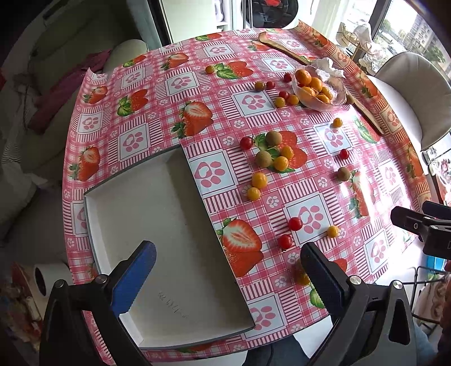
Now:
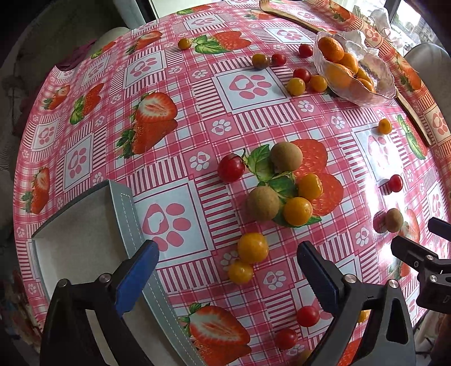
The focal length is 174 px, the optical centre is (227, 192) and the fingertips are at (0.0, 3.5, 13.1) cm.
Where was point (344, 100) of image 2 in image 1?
[309, 109]
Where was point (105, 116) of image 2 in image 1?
[157, 112]
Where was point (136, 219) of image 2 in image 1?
[191, 170]
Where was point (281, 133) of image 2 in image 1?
[271, 128]
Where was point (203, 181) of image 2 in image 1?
[231, 150]
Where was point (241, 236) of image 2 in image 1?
[252, 175]
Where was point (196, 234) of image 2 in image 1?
[228, 177]
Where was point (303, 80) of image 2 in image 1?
[284, 98]
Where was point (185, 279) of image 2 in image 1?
[221, 203]
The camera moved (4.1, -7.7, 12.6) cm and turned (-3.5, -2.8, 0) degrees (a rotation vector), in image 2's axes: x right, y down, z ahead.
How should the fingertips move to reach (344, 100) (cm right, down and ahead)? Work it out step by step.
Same point in image 1: (309, 109)
Lens distortion: too large to triangulate
Estimated depth ≈ 16.2 cm
Right of the camera ≈ 14.9 cm
Down from the camera ≈ -11.7 cm
Offset = (right, down, depth) − fingertips = (14.9, -11.7, 16.2) − (0.0, 3.5, 13.1) = (14.9, -15.2, 3.1) cm
Would closing now pinch that exact spot? no
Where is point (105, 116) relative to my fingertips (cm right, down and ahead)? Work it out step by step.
Same point in image 1: (157, 112)
Lens distortion: too large to triangulate
Estimated depth ≈ 18.5 cm
Right of the camera ≈ -17.2 cm
Down from the camera ≈ -10.8 cm
Offset = (right, down, depth) − fingertips = (-17.2, -10.8, 18.5) − (0.0, 3.5, 13.1) = (-17.2, -14.3, 5.4) cm
Would closing now pinch that exact spot? no
